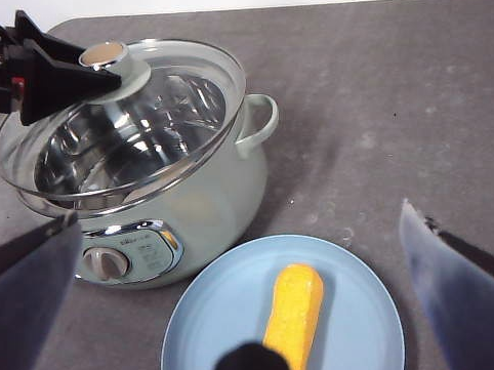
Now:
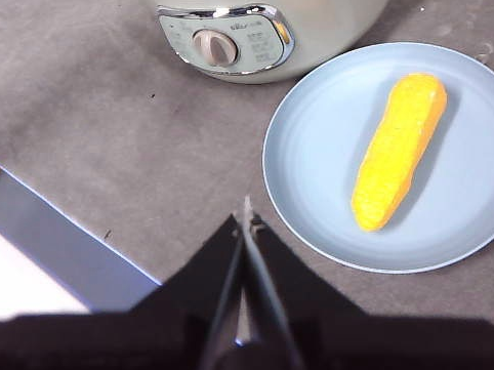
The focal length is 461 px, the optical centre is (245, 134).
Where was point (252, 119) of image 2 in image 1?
[149, 326]
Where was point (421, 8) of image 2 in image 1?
[291, 200]
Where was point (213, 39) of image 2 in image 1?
[104, 255]
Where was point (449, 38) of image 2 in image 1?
[317, 226]
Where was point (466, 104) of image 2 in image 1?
[341, 286]
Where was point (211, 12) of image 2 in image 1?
[102, 231]
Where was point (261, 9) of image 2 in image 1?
[149, 223]
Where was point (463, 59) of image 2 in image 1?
[330, 246]
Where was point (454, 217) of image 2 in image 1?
out of view
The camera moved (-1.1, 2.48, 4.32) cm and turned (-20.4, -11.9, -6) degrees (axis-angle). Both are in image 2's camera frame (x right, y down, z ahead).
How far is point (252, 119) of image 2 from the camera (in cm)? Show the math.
Same point in image 1: (149, 326)
Lens distortion: small
With the camera's turn undone = (149, 326) rotated by (20.4, 11.9, 6) degrees = (241, 144)
Disparity in y = 144 - 119 = 25 px
Pixels from centre = 144 - 134 = 10 px
Depth = (focal length * move down - pixels from centre * move ahead) / disparity = (461 * 2.48 - 10 * 4.32) / 25 = (1143.28 - 43.2) / 25 = 1100.08 / 25 = 44.0 cm
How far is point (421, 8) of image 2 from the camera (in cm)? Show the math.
Same point in image 1: (291, 200)
Lens distortion: small
With the camera's turn undone = (291, 200) rotated by (20.4, 11.9, 6) degrees = (394, 43)
Disparity in y = 43 - 8 = 35 px
Pixels from centre = 43 - 134 = -91 px
Depth = (focal length * move down - pixels from centre * move ahead) / disparity = (461 * 2.48 - (-91) * 4.32) / 35 = (1143.28 - (-393.12)) / 35 = 1536.4 / 35 = 43.9 cm
